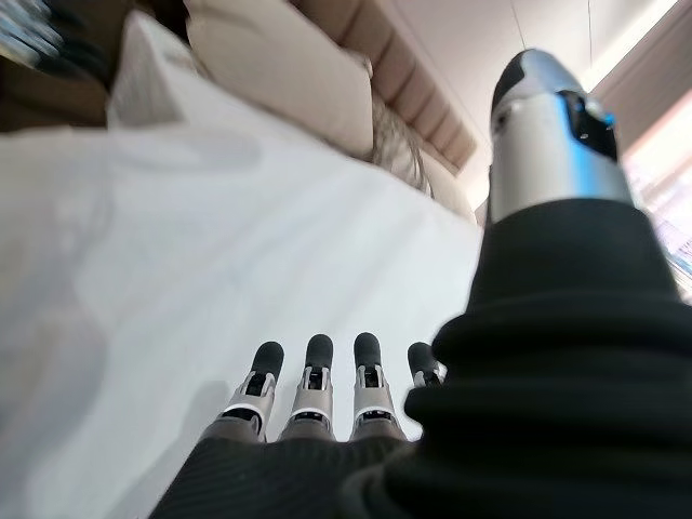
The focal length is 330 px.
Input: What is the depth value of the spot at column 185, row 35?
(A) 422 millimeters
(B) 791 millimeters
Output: (B)
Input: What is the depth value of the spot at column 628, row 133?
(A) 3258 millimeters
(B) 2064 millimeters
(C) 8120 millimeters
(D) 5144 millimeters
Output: (B)
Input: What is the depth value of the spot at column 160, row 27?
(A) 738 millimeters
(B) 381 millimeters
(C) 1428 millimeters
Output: (A)
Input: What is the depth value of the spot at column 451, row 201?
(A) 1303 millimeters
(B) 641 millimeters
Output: (A)
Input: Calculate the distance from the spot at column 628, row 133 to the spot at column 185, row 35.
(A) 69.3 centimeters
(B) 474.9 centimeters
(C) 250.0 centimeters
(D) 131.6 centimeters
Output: (C)
